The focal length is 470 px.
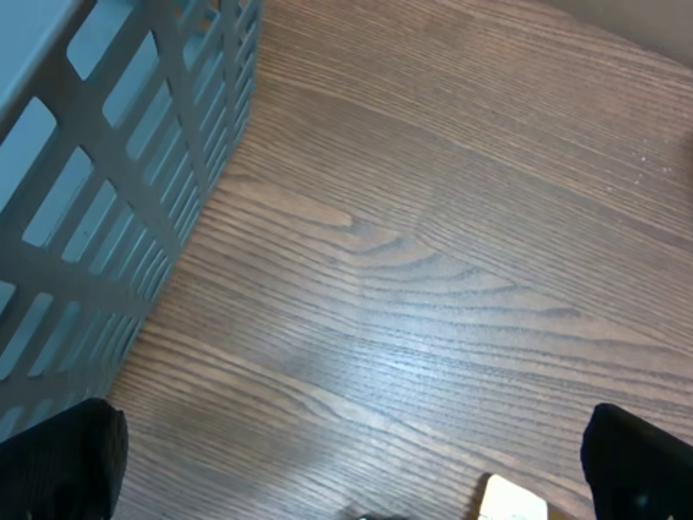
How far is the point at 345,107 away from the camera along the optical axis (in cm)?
36.6

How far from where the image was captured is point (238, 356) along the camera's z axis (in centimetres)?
31.4

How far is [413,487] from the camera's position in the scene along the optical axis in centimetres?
31.2

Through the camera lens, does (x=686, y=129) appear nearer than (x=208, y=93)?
No

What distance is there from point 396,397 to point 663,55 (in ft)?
1.275

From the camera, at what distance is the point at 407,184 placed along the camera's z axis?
35.9cm

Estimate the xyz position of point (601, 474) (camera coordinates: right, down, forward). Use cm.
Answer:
(4.9, 4.1, 8.9)

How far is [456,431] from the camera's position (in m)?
0.324

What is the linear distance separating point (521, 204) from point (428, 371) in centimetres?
15.1

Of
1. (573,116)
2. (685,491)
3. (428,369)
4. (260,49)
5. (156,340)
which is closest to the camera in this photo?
(685,491)

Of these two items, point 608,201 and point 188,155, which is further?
point 608,201

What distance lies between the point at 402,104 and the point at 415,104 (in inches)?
0.42

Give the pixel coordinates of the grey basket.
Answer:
(23, 188)

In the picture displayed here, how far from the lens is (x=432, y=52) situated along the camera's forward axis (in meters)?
0.388

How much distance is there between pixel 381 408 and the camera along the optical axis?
32.0cm

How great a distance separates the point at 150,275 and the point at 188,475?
0.455 ft

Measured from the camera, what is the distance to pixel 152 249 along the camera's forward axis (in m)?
0.222

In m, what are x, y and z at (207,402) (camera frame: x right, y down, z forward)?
(-0.091, 0.093, 0.305)
